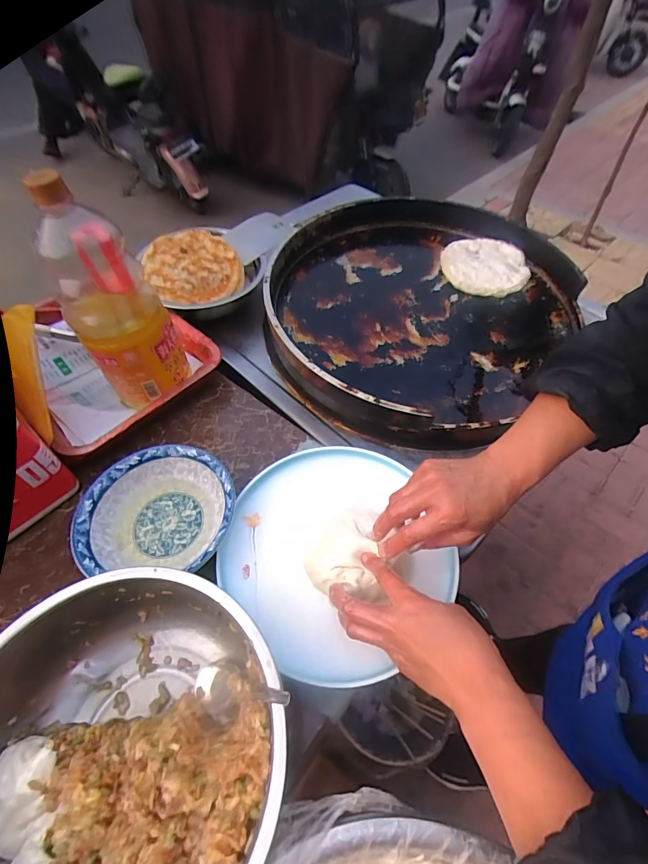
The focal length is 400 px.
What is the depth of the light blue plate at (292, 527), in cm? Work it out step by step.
Endpoints: (216, 568), (459, 568)
Actual size ≈ 27.4 cm
Size in the image = 459 − 216 = 243 px
Depth = focal length × actual size ÷ size in the image = 400 × 27.4 ÷ 243 = 45.1 cm
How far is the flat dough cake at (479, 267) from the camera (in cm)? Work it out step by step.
Endpoints: (439, 264), (530, 271)
Actual size ≈ 17.4 cm
Size in the image = √((530 − 439)² + (271 − 264)²) = 91 px
Depth = focal length × actual size ÷ size in the image = 400 × 17.4 ÷ 91 = 76.5 cm
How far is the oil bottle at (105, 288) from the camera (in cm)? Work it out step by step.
Endpoints: (31, 171), (163, 397)
Actual size ≈ 32.9 cm
Size in the image = √((163 − 31)² + (397 − 171)²) = 262 px
Depth = focal length × actual size ÷ size in the image = 400 × 32.9 ÷ 262 = 50.2 cm
